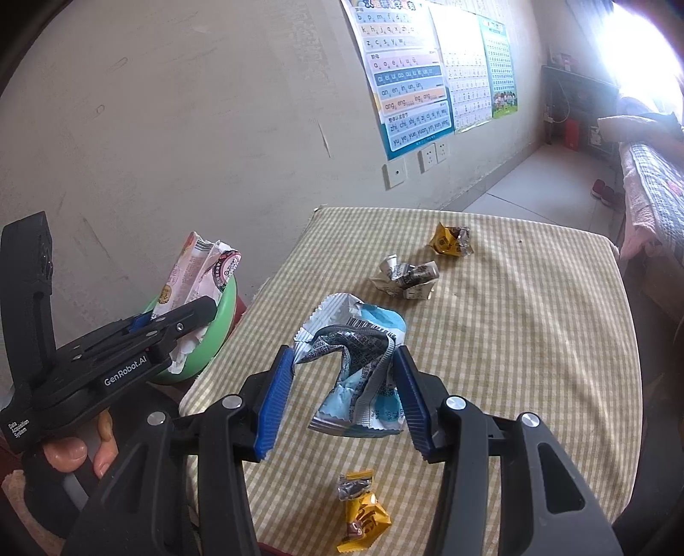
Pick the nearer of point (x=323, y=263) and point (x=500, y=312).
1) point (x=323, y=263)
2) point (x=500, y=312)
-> 2
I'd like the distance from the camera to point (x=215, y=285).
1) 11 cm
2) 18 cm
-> 2
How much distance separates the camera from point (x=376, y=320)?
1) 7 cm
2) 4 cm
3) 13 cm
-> 3
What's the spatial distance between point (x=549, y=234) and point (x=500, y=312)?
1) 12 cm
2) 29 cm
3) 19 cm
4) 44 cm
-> 3
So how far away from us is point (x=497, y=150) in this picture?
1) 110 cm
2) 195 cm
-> 1
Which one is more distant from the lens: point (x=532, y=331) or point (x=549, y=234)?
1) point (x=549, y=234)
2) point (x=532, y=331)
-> 1
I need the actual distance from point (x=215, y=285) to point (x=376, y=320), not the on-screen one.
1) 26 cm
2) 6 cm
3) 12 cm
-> 3
